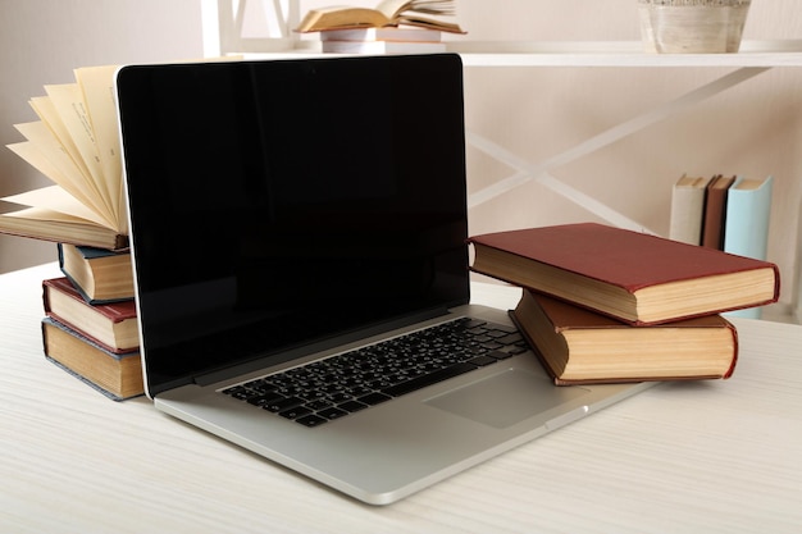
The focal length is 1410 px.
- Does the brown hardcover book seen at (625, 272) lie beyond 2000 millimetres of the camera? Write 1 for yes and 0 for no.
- 0
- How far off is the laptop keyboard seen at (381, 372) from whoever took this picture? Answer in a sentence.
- In camera coordinates, the laptop keyboard seen at (381, 372) has a depth of 1095 millimetres.
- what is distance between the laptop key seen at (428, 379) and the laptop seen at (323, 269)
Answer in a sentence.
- Measured point to point, the laptop key seen at (428, 379) and the laptop seen at (323, 269) are 154 millimetres apart.
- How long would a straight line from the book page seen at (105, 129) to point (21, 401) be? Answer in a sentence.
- The estimated distance from point (21, 401) to the book page seen at (105, 129) is 216 millimetres.
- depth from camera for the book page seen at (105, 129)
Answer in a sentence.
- The estimated depth of the book page seen at (105, 129) from the camera is 1074 millimetres.
